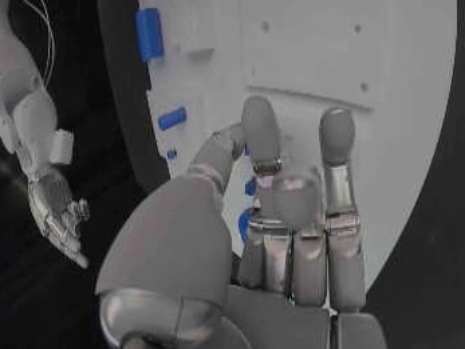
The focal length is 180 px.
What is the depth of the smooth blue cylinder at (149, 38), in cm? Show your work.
Real size ≈ 5.6 cm
Edge pixels: (146, 8), (152, 57)
Size in pixels = sqrt((152 - 146)^2 + (57 - 8)^2) = 49 px
Depth = focal length * real size / size in pixels = 180 * 5.6 / 49 = 20.6 cm
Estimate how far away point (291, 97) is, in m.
0.138
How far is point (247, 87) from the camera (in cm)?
16.4
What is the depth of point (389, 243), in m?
0.130
